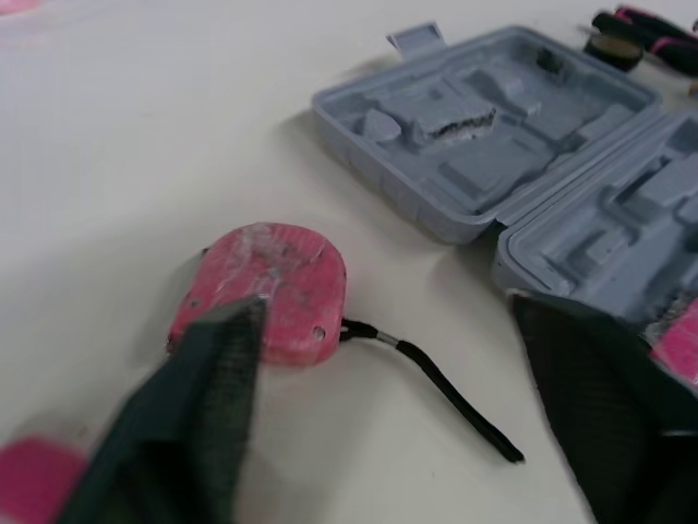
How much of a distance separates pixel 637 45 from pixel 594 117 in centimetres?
12.9

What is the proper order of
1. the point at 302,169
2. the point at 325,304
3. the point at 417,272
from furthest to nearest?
the point at 302,169 → the point at 417,272 → the point at 325,304

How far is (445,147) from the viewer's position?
0.25 m

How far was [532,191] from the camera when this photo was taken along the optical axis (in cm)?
20.4

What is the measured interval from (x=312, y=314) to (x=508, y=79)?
0.24 m

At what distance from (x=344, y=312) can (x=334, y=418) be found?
46mm

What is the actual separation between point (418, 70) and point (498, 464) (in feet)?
0.81

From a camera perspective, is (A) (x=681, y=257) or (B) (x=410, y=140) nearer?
(A) (x=681, y=257)

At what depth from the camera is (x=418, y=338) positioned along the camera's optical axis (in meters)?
0.18

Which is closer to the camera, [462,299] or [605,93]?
[462,299]

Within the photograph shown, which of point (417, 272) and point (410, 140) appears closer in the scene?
point (417, 272)

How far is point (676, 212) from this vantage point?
222 mm

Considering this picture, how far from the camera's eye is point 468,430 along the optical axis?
15.5 centimetres

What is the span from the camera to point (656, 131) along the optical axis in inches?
9.66

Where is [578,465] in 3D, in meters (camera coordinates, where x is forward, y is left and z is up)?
(0.078, -0.041, -0.037)

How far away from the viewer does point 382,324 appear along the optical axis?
18.2 cm

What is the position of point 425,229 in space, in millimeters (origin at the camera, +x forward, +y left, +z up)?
(220, -37, 16)

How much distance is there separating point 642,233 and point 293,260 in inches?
6.88

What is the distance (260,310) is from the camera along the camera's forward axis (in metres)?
0.10

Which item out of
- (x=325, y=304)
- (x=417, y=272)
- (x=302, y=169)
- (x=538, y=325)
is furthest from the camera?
(x=302, y=169)

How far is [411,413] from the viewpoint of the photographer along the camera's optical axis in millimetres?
158

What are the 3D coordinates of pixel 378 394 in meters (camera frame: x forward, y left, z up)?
(0.162, -0.010, -0.050)

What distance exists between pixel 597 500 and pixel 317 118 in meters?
0.22
